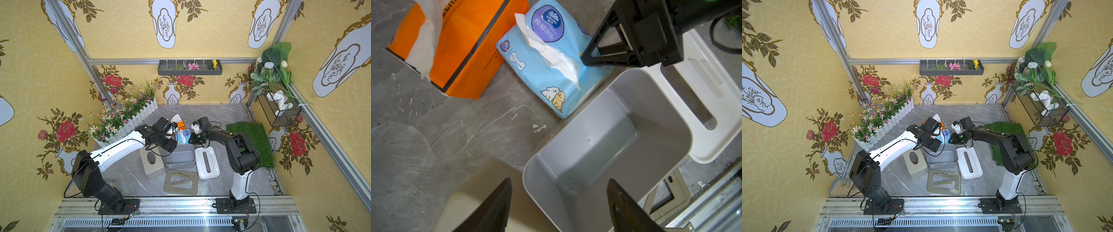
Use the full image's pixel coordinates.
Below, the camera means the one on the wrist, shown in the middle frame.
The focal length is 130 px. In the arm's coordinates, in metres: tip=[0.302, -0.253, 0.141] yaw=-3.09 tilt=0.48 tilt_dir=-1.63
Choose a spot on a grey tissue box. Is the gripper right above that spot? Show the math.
Grey tissue box: pixel (612, 141)
Where the gripper would land: (553, 143)
Error right in the picture ≈ 0.107 m
Error up in the picture ≈ 0.003 m
Picture right, in the arm's axes = (cos(yaw), sin(yaw)) = (cos(-3.09), sin(-3.09)) = (-0.999, -0.052)
Picture up, in the arm's axes = (-sin(yaw), cos(yaw)) = (0.052, -0.999)
Move = error right × picture right + error up × picture up = 0.107 × (-0.999, -0.052) + 0.003 × (0.052, -0.999) = (-0.107, -0.009) m
Target = tip + move = (0.302, -0.253) + (-0.107, -0.009) = (0.195, -0.262) m
Length of the move = √((-0.107)² + (-0.009)²) = 0.107 m
Lined up (within 0.02 m)? 0.107 ≥ 0.02, so no
